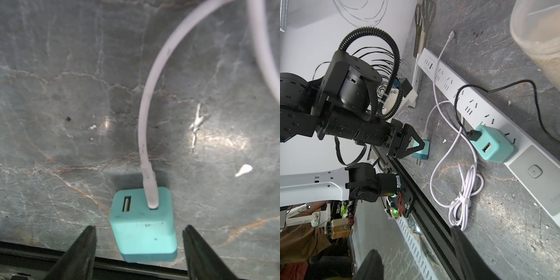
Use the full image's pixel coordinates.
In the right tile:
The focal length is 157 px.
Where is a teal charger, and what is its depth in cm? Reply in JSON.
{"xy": [492, 145], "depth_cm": 19.9}
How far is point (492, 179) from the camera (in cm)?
26.5
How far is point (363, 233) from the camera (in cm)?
61.7
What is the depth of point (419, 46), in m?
0.52
